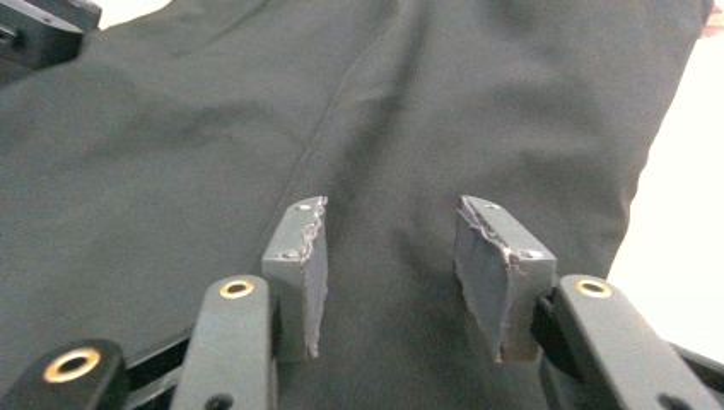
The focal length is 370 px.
Say the depth of the spot at (525, 23). In inches, please. 7.9
how far is it the spot at (386, 376) to the spot at (567, 197)
In inches, please. 3.8
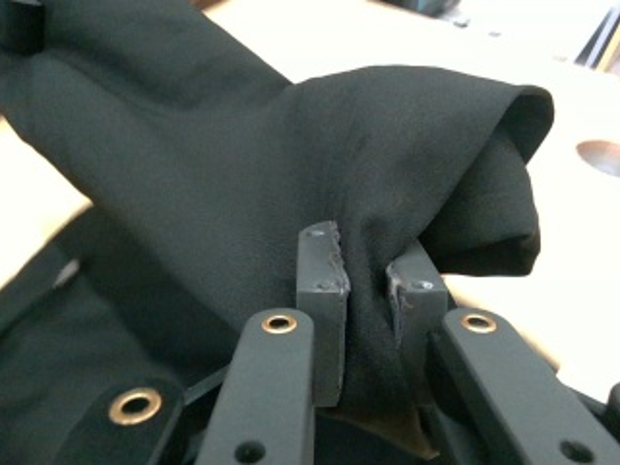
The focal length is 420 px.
Say the depth of the spot at (247, 105). In inches, please. 7.5
how far is it the spot at (247, 105) to the spot at (479, 190)
In inches, please. 4.3
